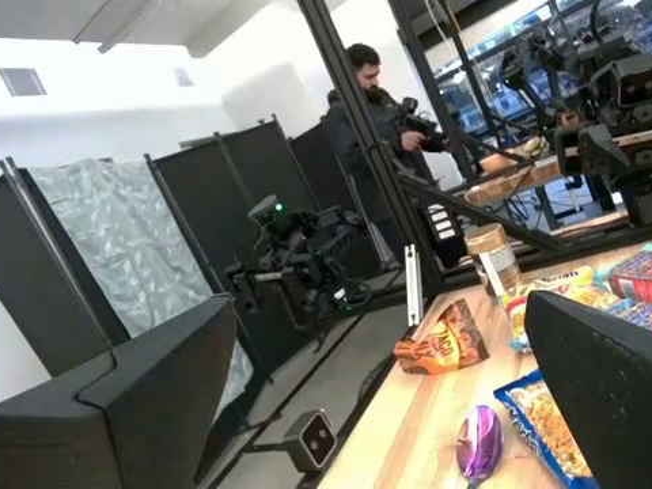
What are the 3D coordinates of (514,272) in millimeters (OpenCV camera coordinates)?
(276, 41, 635)

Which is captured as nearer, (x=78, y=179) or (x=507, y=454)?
(x=507, y=454)

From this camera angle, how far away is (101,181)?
8.946ft

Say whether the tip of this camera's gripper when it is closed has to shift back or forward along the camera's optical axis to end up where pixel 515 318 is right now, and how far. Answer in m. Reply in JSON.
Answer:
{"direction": "forward", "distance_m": 0.402}

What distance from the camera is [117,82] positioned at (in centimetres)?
355.5

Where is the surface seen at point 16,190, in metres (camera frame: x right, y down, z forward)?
(-1.547, -0.269, 2.293)

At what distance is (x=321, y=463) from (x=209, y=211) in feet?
9.292

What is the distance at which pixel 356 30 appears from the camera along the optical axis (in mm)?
3560

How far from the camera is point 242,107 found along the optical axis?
4153 millimetres

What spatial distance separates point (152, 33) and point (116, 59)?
0.369 metres

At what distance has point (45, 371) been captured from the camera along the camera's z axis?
256.8 cm

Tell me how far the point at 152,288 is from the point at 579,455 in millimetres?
2718

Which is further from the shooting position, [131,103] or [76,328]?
[131,103]

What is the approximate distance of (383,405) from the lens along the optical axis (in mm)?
536

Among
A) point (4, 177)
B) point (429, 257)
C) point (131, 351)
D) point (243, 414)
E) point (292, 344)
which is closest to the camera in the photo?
point (131, 351)

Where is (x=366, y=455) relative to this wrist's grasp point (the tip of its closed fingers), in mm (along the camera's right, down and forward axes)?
(26, 202, 352)

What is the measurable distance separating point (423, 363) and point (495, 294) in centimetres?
17.9

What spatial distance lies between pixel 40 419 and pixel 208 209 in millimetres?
3200

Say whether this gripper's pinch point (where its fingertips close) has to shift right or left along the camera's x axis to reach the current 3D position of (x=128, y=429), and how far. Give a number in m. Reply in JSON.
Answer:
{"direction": "left", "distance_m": 0.045}

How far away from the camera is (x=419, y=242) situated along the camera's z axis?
0.802 m

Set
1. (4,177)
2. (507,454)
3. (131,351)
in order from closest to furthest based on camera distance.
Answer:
(131,351), (507,454), (4,177)

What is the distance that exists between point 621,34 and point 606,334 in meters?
0.602

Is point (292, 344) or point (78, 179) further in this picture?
point (292, 344)

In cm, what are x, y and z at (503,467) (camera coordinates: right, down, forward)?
(14.7, 18.5, 35.8)

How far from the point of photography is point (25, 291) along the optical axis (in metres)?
2.412

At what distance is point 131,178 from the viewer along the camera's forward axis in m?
2.879

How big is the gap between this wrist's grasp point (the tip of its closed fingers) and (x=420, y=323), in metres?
0.646
